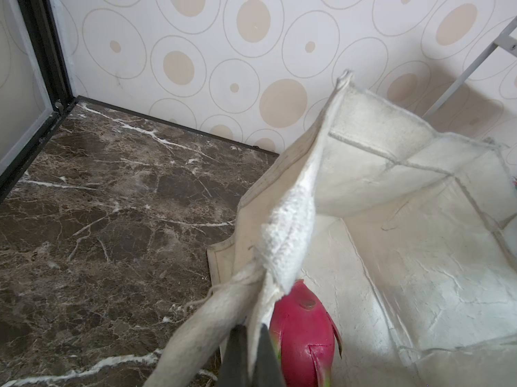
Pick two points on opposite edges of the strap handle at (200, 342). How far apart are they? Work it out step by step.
True size ≈ 1.4 cm
Edges: (180, 326), (213, 353)
Size in pixels = √((213 - 180)² + (353 - 326)²) = 43 px
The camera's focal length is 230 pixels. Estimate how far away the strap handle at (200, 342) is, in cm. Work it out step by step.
Depth = focal length × true size / size in pixels = 230 × 1.4 / 43 = 7.5 cm
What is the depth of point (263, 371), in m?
0.07
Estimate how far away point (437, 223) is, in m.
0.21
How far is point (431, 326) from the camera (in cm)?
24.5
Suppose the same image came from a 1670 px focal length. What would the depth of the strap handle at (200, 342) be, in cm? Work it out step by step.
Depth = focal length × true size / size in pixels = 1670 × 1.4 / 43 = 54.4 cm
